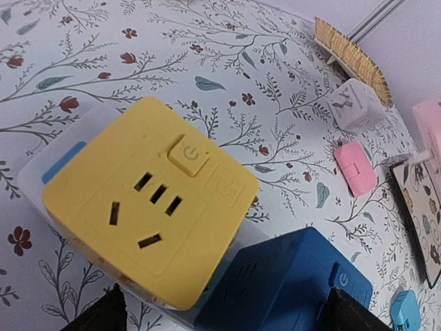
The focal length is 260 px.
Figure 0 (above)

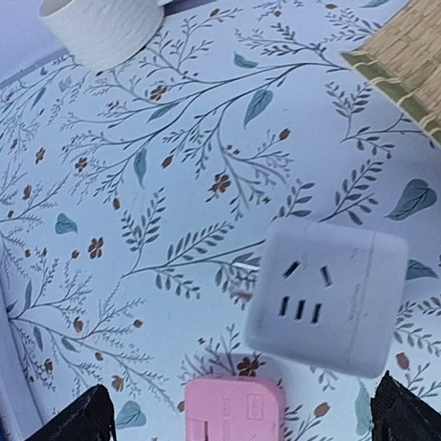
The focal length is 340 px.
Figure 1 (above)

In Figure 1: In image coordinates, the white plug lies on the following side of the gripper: right.
